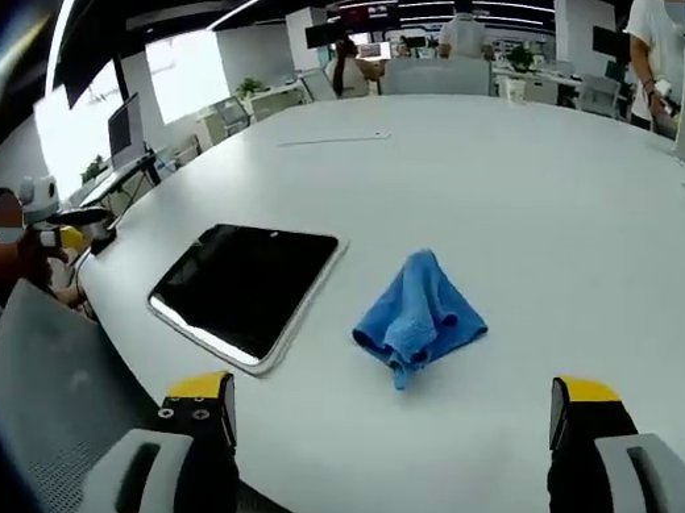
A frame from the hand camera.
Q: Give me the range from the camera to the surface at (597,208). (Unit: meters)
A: Roughly 0.241 m from the viewpoint.
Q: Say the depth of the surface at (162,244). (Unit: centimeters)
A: Around 40.4 cm.
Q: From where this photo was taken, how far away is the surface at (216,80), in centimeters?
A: Close to 395.6 cm.
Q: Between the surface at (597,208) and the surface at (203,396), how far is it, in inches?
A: I get 16.8 in.
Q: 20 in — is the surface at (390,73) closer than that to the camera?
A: no
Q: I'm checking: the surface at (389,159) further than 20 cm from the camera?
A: yes
